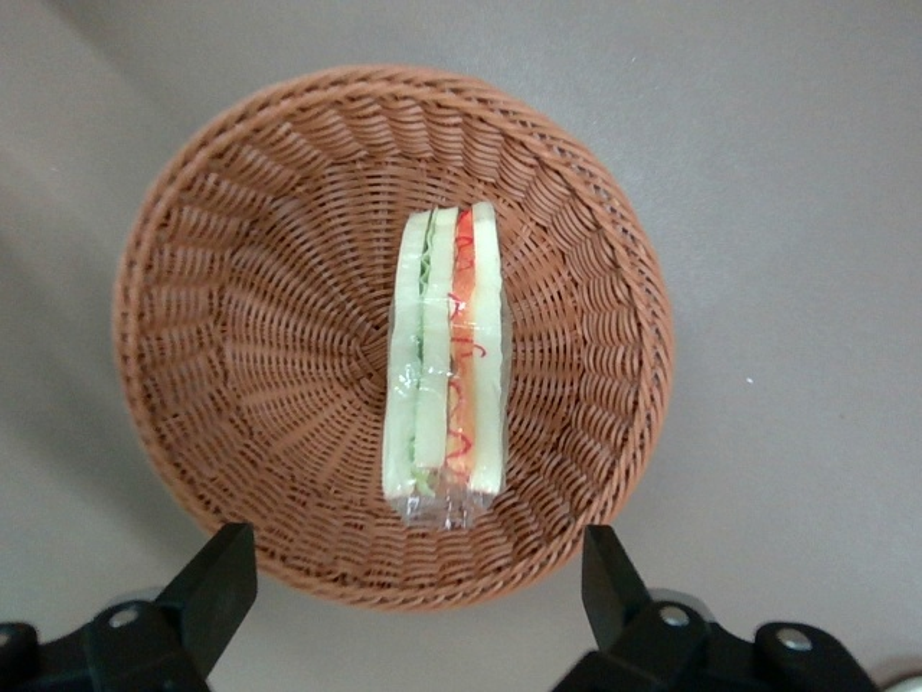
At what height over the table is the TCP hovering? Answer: 0.186 meters
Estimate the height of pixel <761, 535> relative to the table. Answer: 0.000 meters
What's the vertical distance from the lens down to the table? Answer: 0.329 meters
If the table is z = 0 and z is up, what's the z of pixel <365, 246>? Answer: 0.016 meters
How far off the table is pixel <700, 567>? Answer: 0.000 meters
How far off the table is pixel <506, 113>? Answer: 0.053 meters
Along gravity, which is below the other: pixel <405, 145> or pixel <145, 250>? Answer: pixel <405, 145>
